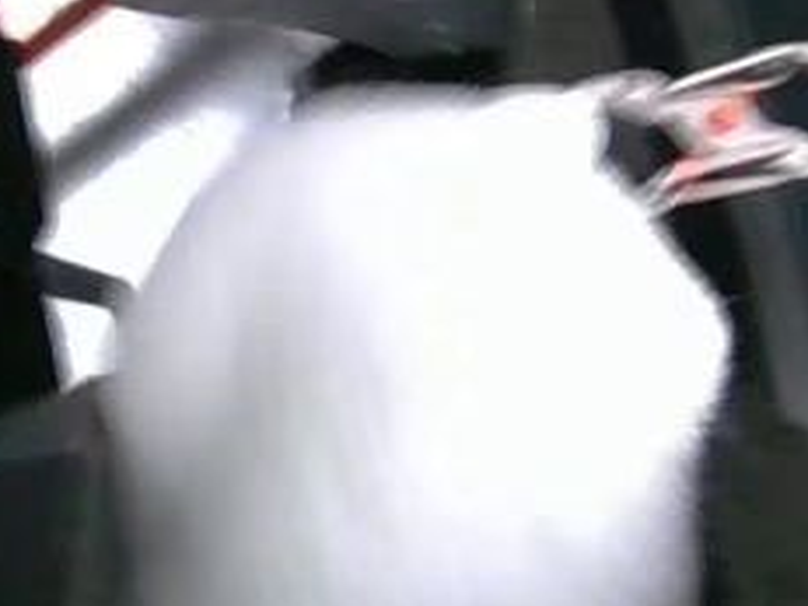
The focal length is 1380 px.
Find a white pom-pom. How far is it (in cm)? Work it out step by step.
Position in the image: (421, 362)
Endpoints: (127, 509), (692, 557)
Size in pixels = sqrt((692 - 127)^2 + (557 - 509)^2) = 567 px
True size: about 3.3 cm
Distance from the camera = focal length * true size / size in pixels = 1380 * 3.3 / 567 = 8.0 cm
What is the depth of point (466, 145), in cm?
8.9
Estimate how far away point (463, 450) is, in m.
0.08
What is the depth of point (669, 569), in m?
0.07
